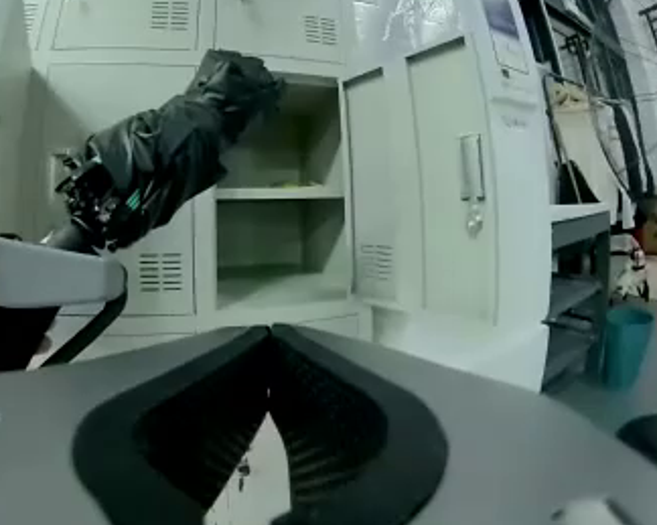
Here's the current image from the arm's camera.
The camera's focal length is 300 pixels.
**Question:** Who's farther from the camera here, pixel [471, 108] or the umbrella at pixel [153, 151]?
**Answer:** pixel [471, 108]

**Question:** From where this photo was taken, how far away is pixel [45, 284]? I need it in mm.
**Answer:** 111

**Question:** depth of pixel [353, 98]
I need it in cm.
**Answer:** 51.6

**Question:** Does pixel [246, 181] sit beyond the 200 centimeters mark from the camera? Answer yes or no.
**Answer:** No.

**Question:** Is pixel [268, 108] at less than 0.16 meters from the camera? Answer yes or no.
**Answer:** No.

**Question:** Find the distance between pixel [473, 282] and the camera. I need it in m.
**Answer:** 0.434

